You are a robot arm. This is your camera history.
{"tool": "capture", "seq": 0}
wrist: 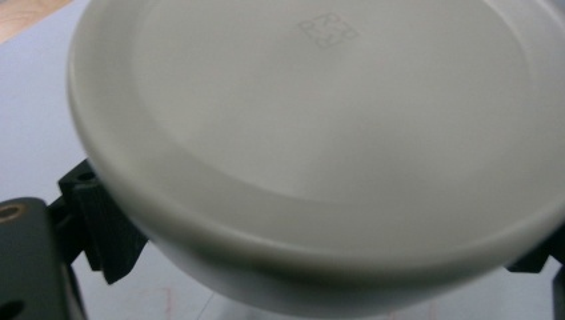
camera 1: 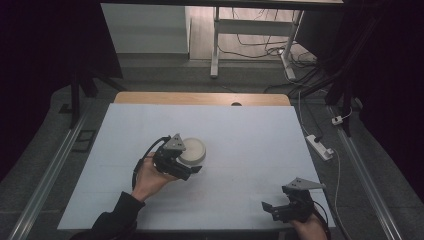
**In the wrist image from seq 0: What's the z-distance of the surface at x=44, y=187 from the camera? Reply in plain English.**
Roughly 20.0cm from the viewpoint.

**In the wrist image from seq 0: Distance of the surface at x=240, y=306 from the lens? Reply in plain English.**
It's roughly 16.5cm from the lens.

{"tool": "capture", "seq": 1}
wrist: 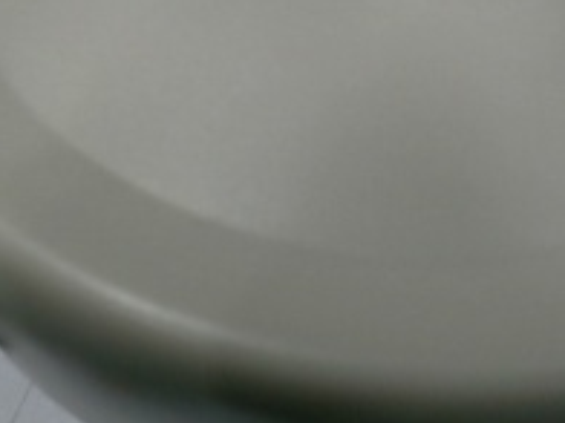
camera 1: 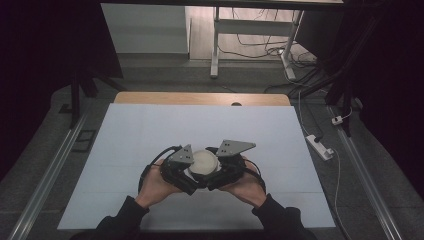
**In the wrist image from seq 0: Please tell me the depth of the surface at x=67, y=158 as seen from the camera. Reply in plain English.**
That's 21.2cm.

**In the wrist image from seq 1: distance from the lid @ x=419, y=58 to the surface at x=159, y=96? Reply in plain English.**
The distance is about 3.2cm.

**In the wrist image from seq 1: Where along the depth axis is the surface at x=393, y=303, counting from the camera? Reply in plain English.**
6.3cm, roughly.

